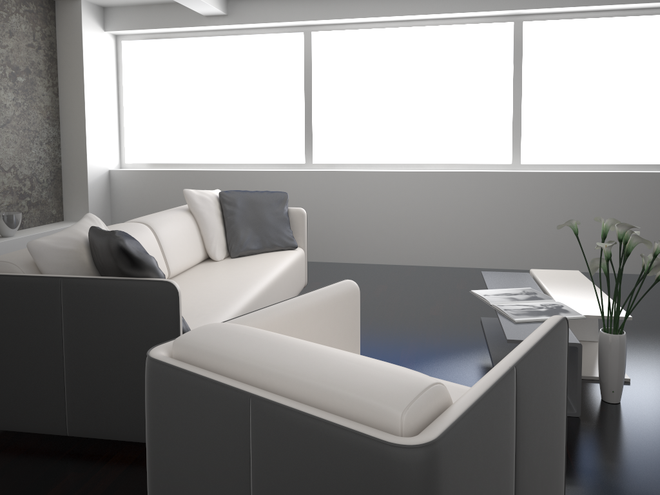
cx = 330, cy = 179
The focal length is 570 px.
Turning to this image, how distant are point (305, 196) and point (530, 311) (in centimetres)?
296

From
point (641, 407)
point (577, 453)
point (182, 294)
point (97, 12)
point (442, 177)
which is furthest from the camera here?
point (97, 12)

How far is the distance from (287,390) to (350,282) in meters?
0.89

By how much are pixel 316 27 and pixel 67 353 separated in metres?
4.06

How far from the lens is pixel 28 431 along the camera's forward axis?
2.17 metres

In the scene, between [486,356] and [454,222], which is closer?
[486,356]

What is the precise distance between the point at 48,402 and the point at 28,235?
2.97 metres

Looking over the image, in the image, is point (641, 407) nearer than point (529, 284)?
Yes

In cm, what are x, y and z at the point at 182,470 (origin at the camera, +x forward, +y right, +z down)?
(125, -32, 64)

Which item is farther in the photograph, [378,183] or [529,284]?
[378,183]

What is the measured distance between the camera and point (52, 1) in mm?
5371

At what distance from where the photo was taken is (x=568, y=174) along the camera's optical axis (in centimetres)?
489

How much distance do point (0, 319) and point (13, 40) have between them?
141 inches

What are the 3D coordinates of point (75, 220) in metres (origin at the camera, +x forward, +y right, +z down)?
(5.52, -2.47, 0.40)

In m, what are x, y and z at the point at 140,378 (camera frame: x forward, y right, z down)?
(2.06, -0.69, 0.72)

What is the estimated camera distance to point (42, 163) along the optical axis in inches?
207

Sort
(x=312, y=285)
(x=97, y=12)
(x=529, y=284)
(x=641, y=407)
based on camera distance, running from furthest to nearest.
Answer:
(x=97, y=12), (x=312, y=285), (x=529, y=284), (x=641, y=407)

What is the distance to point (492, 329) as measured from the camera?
3400 mm

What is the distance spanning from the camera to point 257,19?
537cm

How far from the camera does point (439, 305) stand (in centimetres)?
395

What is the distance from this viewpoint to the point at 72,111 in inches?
215

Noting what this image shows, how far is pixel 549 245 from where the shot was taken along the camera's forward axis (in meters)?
4.96

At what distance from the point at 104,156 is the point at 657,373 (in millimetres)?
5014
